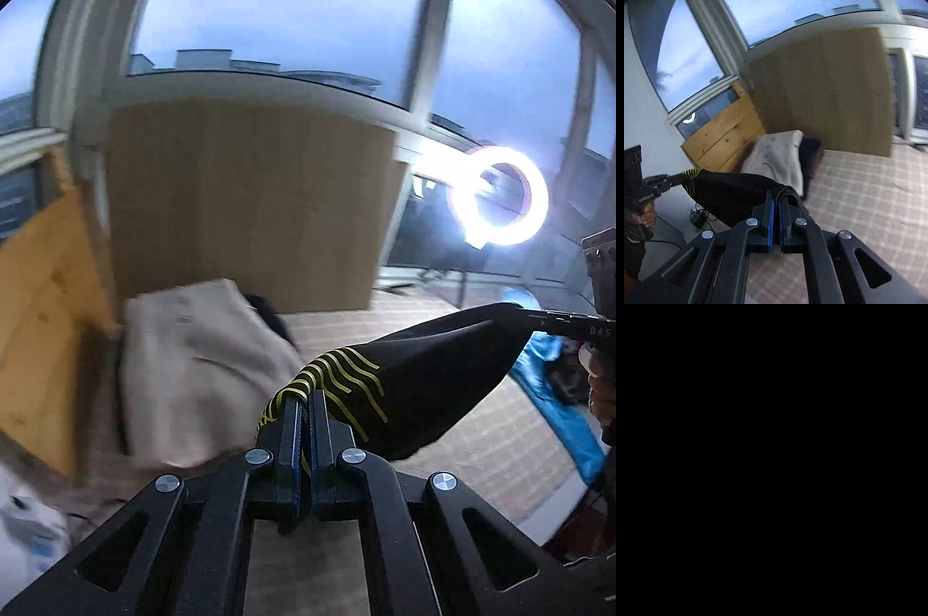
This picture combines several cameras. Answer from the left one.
- From the viewpoint of this shot, is the folded beige garment seen at 197,360 under 20 cm away?
= no
- Could you estimate how far pixel 126,261 is from the camera (centimetres)? Roughly is fine. Digits only.
= 47
- What's farther from the viewpoint: pixel 75,271 or the wooden panel seen at 245,203?
= wooden panel seen at 245,203
- Compute the depth of pixel 355,328 in camera coordinates. (in centimetres) Roughly is fine. Digits only.
= 59
- Work out how far pixel 128,264 is from the camera's viewpoint. (in centimetres) Roughly is fine. Digits only.
= 47
- Is the distance from the camera to pixel 128,475 smaller than the distance from the camera to pixel 446,436?
= yes
- What's the depth of pixel 422,473 in this frame (centimetres)? Roughly is fine. Digits only.
= 34
